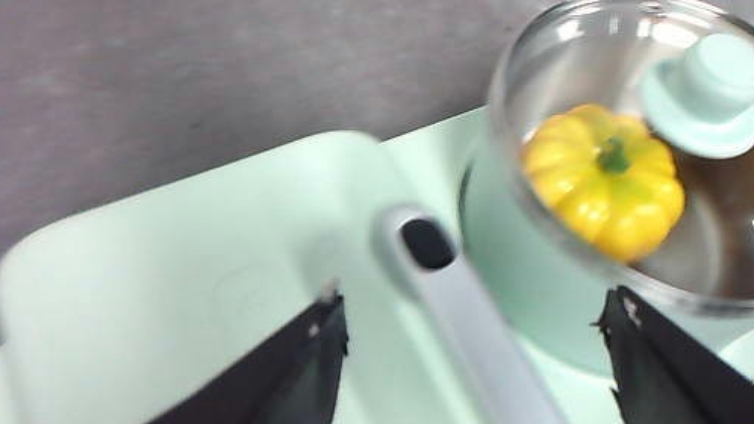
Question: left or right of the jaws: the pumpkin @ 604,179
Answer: Right

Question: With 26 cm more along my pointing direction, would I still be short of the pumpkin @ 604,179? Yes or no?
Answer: No

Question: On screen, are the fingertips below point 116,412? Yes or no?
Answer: No

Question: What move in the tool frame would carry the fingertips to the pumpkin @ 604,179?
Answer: Right by 5.8 cm, then down by 5.3 cm, then forward by 17.5 cm

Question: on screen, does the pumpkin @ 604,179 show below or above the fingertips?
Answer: Above

